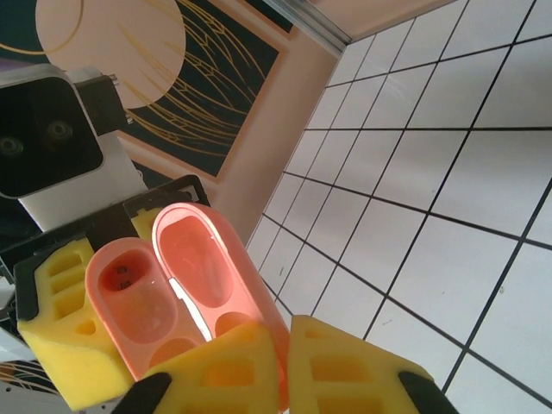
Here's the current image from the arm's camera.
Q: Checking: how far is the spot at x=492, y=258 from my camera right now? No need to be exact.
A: 29 centimetres.
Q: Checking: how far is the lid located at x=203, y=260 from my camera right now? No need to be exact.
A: 9 centimetres.
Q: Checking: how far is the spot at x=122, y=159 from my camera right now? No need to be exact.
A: 17 centimetres.
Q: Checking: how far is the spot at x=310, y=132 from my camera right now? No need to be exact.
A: 70 centimetres.
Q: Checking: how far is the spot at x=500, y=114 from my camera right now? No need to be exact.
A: 34 centimetres.
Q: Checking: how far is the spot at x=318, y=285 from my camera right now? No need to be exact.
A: 47 centimetres.
